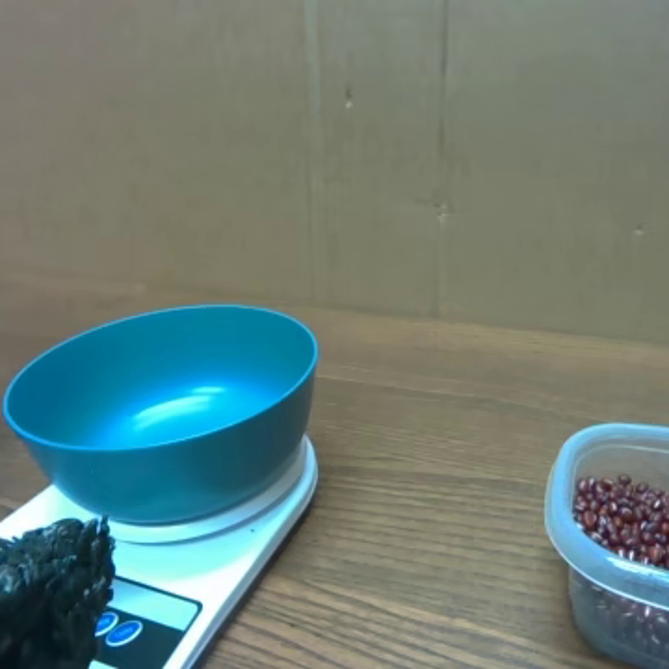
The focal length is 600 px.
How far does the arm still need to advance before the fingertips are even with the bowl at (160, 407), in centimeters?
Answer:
About 27.6 cm, forward only.
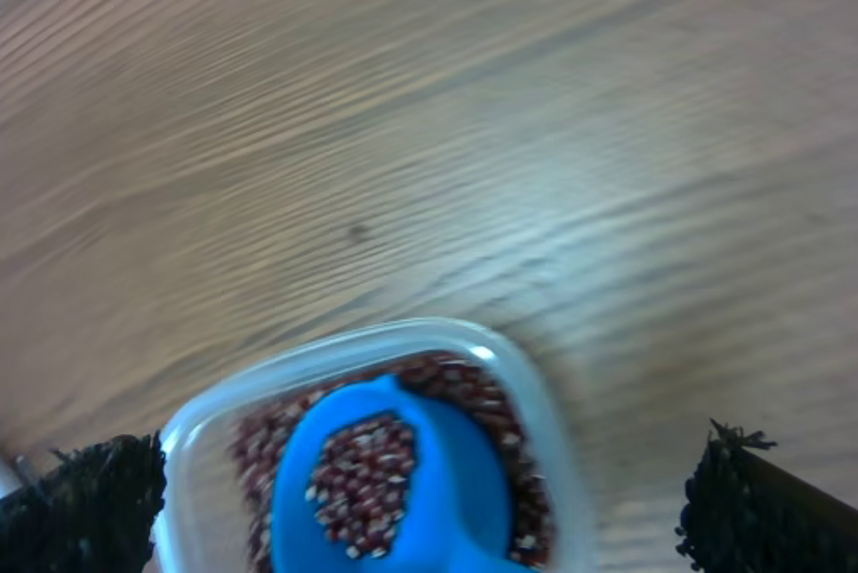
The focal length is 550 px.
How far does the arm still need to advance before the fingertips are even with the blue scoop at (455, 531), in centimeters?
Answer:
About 4.6 cm, forward only.
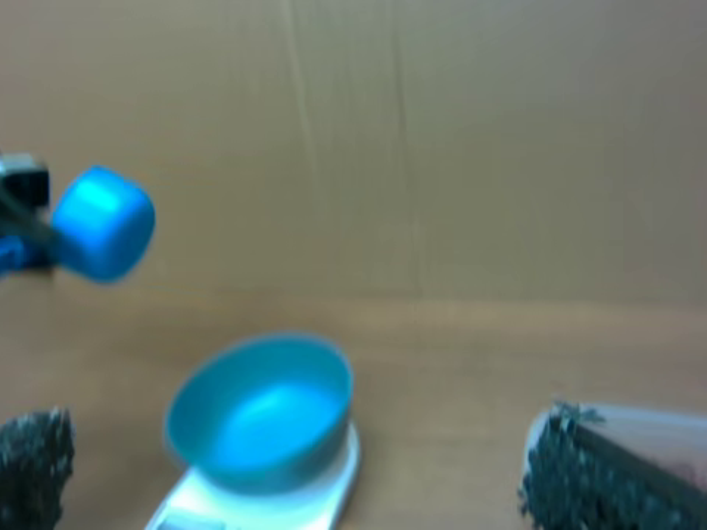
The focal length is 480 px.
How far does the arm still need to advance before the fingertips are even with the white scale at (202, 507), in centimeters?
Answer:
About 22.3 cm, forward only.
